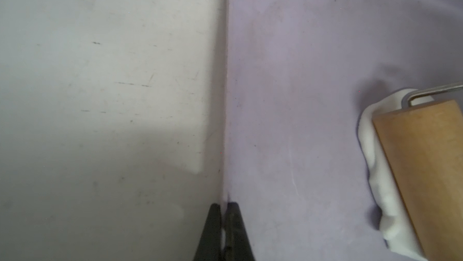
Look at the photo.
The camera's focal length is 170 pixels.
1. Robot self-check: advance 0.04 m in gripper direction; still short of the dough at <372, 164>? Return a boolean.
False
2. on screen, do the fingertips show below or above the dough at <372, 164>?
Below.
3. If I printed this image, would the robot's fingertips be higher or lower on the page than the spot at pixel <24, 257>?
Higher.
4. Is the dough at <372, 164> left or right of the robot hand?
Right.
